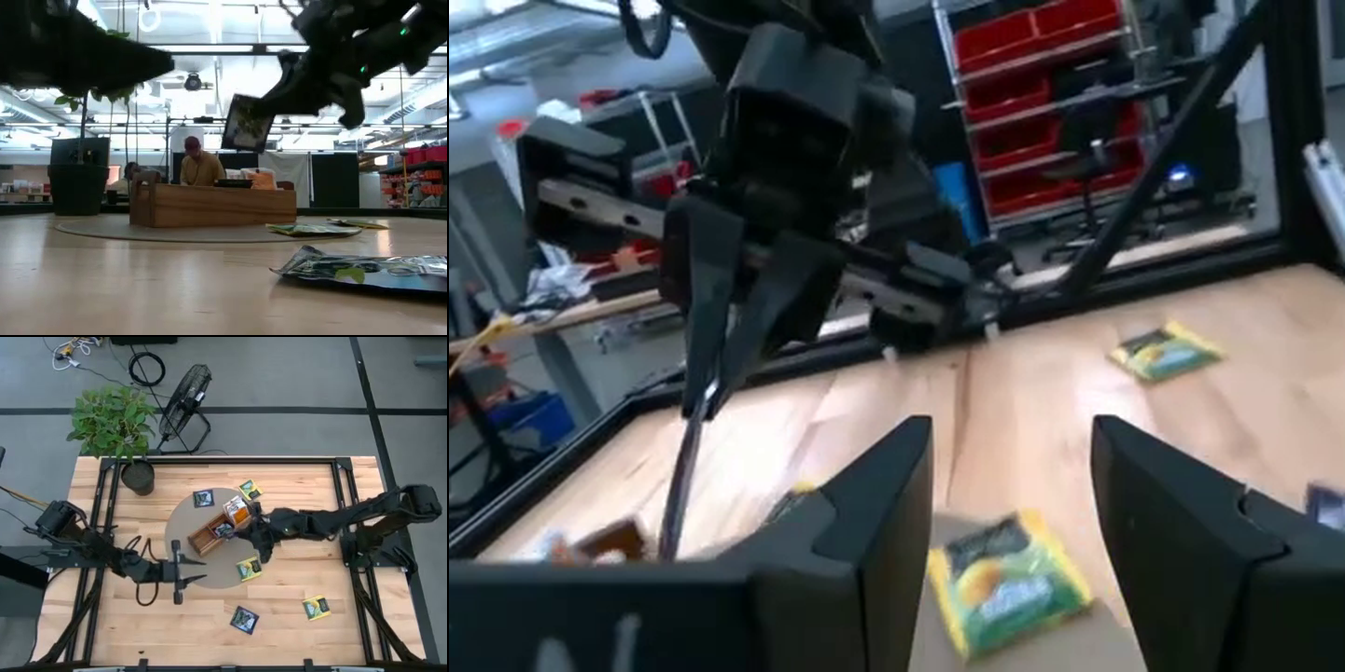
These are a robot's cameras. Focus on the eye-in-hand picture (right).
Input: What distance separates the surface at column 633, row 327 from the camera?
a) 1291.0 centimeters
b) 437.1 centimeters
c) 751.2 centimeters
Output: b)
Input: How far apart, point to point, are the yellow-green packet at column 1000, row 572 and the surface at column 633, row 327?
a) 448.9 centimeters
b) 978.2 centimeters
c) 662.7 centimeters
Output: a)
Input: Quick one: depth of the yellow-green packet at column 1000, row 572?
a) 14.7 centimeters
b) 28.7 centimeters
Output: b)
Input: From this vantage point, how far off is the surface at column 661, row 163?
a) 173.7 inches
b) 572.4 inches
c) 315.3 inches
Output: a)
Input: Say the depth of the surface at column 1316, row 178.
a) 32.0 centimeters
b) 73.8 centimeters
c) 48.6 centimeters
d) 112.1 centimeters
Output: c)
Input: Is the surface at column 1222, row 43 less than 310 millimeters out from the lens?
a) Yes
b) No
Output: b)
